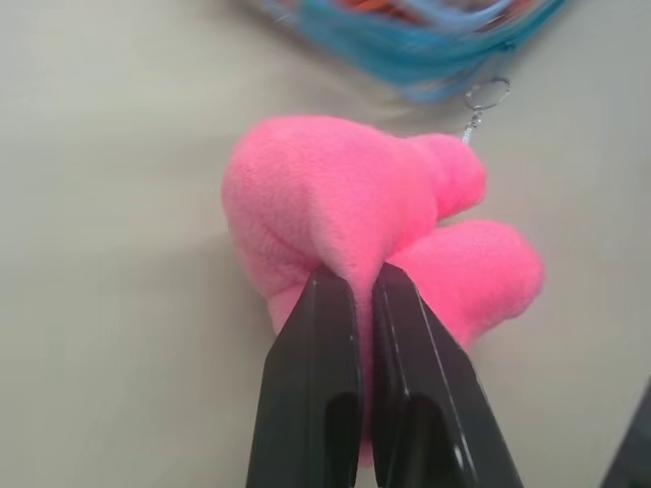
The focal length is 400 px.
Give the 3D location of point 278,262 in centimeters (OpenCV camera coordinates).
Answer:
(-1.1, 0.4, 9.7)

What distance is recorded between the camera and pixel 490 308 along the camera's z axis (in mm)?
104

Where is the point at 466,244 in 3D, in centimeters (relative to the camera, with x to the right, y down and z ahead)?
(3.7, 0.0, 10.6)

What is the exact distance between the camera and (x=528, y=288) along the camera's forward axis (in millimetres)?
107

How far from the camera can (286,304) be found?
99 mm

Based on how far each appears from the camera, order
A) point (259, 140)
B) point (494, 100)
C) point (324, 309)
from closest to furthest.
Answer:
point (324, 309) → point (259, 140) → point (494, 100)

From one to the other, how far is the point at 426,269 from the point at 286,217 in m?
0.036

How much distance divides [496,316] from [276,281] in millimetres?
59

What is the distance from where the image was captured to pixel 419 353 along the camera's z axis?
64 mm

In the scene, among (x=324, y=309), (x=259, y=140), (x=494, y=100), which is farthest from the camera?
(x=494, y=100)

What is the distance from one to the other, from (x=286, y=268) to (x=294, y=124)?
3.4 cm

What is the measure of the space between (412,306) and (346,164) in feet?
0.115

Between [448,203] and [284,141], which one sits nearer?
[284,141]

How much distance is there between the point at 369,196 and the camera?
0.288 ft

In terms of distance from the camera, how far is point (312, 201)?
8.4 centimetres

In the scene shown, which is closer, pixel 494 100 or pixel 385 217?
pixel 385 217

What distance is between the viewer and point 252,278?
0.348 feet

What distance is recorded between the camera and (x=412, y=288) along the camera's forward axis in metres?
0.075

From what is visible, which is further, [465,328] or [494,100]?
[494,100]

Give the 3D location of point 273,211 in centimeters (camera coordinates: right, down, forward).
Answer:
(-1.1, -0.8, 9.0)

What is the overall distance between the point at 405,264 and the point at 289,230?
0.093 ft

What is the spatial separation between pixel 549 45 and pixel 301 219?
0.553 ft

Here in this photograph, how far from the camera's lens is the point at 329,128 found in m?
0.094
